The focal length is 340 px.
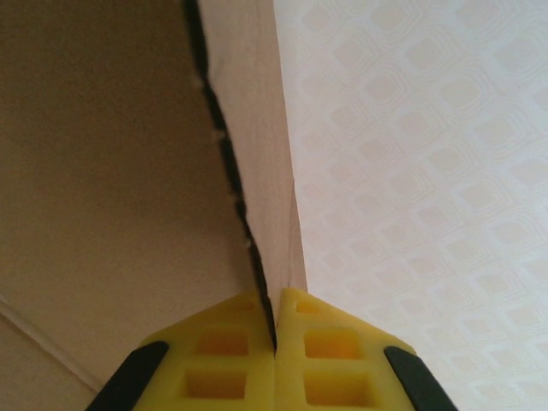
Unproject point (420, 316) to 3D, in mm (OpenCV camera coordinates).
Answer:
(185, 140, 416)

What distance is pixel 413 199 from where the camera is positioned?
1.186ft

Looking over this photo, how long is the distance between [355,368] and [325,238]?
38.4 centimetres

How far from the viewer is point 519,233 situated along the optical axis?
0.323 metres

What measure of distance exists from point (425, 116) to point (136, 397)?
1.114ft

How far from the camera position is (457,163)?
32.5cm

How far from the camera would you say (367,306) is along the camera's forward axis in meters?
0.452

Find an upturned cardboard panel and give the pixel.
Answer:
[257, 128]

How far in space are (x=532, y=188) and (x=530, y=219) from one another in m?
0.031

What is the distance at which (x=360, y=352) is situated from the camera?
6.4cm

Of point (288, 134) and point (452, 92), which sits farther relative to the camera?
point (288, 134)

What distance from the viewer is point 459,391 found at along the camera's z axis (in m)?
0.436

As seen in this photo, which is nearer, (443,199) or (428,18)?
(428,18)

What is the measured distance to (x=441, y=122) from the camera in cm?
31.8

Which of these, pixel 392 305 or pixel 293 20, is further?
pixel 392 305

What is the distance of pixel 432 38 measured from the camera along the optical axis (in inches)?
11.60

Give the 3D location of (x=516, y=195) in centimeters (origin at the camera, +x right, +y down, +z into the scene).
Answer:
(22.9, -0.8, 31.1)

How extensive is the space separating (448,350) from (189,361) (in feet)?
1.495
